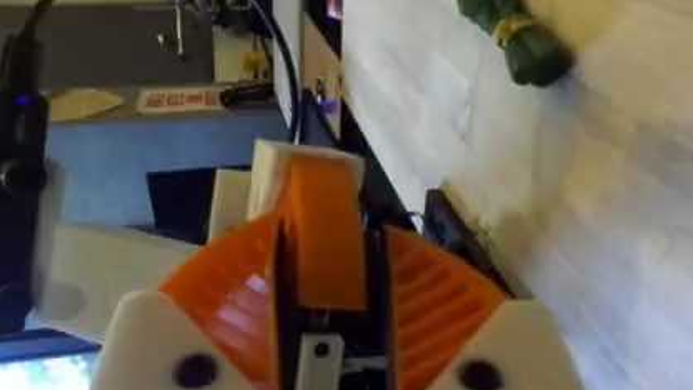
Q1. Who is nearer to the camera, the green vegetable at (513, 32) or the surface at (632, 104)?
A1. The surface at (632, 104)

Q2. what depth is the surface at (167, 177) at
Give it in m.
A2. 1.990 meters

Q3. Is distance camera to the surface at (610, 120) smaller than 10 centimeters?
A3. No

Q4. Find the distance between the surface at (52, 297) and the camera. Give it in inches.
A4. 12.3 inches

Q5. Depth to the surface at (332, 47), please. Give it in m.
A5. 1.506 meters

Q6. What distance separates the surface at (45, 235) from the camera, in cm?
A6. 31.5 centimeters

